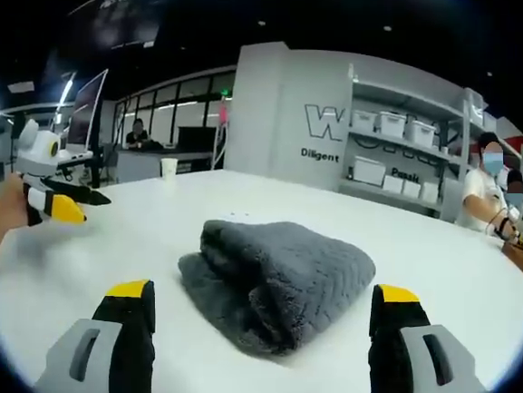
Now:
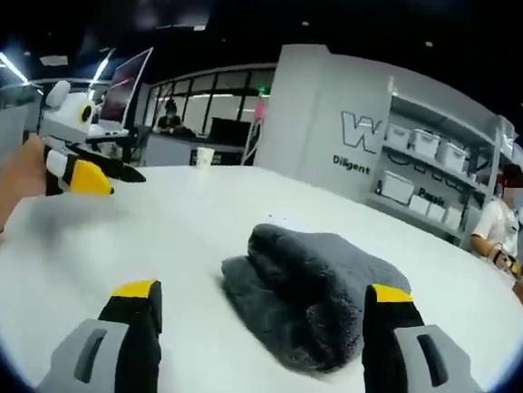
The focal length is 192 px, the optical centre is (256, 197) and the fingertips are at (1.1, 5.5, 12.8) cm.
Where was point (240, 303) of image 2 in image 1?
[195, 294]
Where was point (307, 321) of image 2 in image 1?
[251, 305]
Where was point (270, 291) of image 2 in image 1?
[220, 281]
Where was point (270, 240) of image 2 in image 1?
[215, 234]
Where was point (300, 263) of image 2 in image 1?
[240, 251]
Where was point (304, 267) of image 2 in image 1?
[243, 254]
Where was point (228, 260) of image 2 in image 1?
[183, 257]
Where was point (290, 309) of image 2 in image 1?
[239, 295]
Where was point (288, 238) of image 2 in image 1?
[230, 230]
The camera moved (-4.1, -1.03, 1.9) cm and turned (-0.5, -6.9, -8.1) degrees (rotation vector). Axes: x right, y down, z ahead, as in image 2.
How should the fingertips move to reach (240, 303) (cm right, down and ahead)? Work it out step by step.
Match in image 1: (195, 294)
Lens distortion: too large to triangulate
Depth: about 17.5 cm
Right of the camera: about -1.6 cm
Down from the camera: about 10.8 cm
From the fingertips = (right, down, depth) - fingertips = (-1.6, 10.8, 17.5) - (1.1, 5.5, 12.8) = (-2.7, 5.3, 4.7) cm
Would the fingertips close on that exact spot? no
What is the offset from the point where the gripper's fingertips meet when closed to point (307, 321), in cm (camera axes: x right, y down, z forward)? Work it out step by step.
Match in image 1: (251, 305)
Lens distortion: too large to triangulate
Depth: about 13.6 cm
Right of the camera: about 4.4 cm
Down from the camera: about 10.7 cm
From the fingertips = (right, down, depth) - fingertips = (4.4, 10.7, 13.6) - (1.1, 5.5, 12.8) = (3.3, 5.2, 0.8) cm
Would the fingertips close on that exact spot? no
